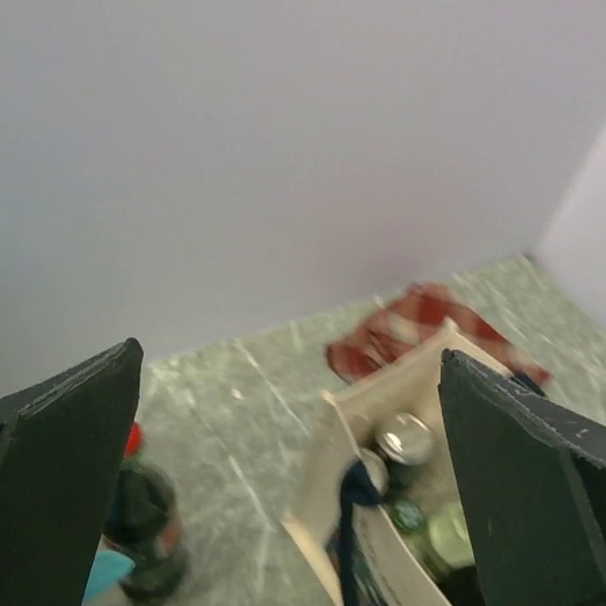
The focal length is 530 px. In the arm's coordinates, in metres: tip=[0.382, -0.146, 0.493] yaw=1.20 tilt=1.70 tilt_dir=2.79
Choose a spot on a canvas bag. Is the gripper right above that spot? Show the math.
Canvas bag: pixel (395, 583)
Going straight down, the gripper lands: below the picture
Offset right in the picture ≈ 0.105 m
Offset up in the picture ≈ 0.038 m
Picture right, in the arm's axes = (cos(yaw), sin(yaw)) = (cos(1.20), sin(1.20)) = (0.362, 0.932)
Picture up, in the arm's axes = (-sin(yaw), cos(yaw)) = (-0.932, 0.362)
Move = offset right × picture right + offset up × picture up = 0.105 × (0.362, 0.932) + 0.038 × (-0.932, 0.362) = (0.003, 0.112) m
New position = tip + move = (0.382, -0.146) + (0.003, 0.112) = (0.385, -0.034) m
Length of the move = √(0.003² + 0.112²) = 0.112 m
Lined up (within 0.02 m)? 0.112 ≥ 0.02, so no
